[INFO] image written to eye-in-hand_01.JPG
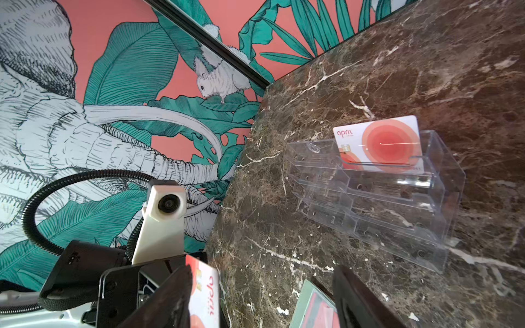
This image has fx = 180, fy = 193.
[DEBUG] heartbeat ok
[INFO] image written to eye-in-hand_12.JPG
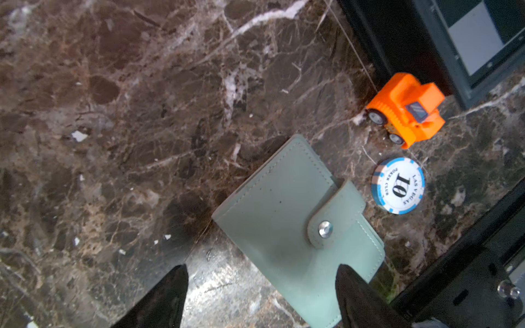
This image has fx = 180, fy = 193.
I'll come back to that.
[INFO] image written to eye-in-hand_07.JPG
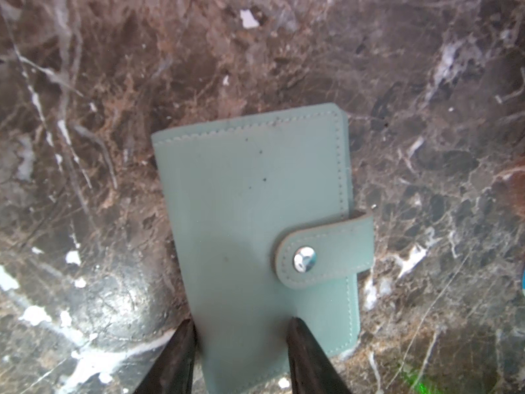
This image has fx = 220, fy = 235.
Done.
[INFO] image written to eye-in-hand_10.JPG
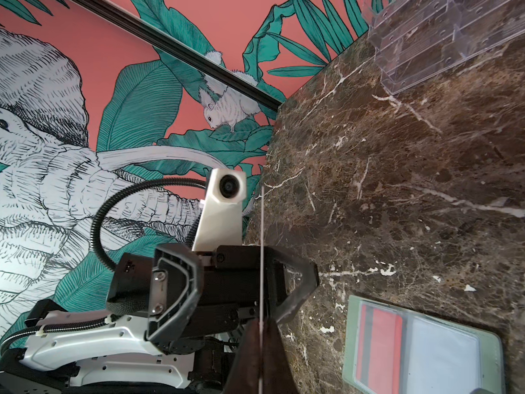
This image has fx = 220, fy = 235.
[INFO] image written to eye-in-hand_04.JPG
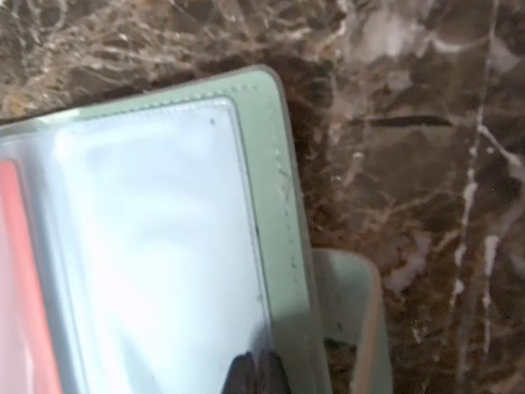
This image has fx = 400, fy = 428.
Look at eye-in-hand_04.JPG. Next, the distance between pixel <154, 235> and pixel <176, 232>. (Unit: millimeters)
7 millimeters
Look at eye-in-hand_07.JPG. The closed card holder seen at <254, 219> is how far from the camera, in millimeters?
79 millimeters
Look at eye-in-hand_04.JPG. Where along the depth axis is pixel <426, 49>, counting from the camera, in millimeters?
86 millimeters
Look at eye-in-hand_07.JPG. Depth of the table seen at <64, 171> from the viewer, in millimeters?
79 millimeters
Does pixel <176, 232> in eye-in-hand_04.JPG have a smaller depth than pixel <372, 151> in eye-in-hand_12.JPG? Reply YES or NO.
YES
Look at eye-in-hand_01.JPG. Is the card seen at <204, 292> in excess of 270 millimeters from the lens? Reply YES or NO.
NO
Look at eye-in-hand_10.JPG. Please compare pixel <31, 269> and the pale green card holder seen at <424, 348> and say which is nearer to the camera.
the pale green card holder seen at <424, 348>
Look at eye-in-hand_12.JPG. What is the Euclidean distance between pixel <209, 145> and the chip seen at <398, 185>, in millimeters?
140 millimeters
